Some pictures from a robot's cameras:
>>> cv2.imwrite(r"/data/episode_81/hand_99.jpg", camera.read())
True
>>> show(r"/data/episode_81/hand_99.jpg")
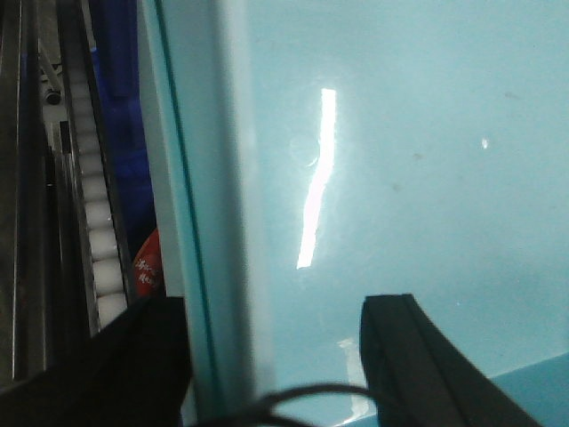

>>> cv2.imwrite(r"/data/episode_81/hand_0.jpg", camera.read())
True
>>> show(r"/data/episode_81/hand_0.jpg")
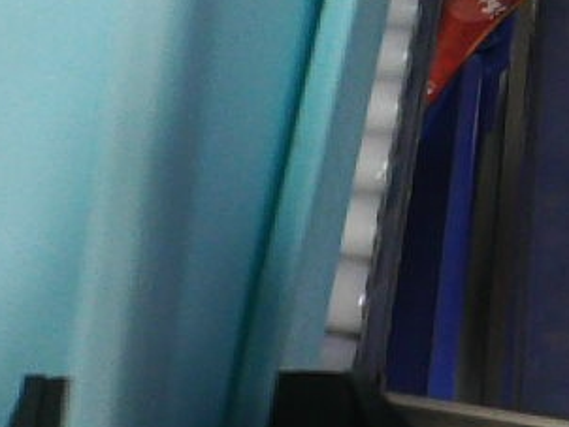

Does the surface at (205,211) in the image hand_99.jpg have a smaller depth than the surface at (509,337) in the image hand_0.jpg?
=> Yes.
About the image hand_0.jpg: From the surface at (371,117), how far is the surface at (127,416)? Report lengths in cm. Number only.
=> 37.3
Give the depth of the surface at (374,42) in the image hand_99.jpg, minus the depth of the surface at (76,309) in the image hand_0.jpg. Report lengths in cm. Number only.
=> 2.7
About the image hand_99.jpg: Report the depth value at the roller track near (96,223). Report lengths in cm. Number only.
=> 41.9
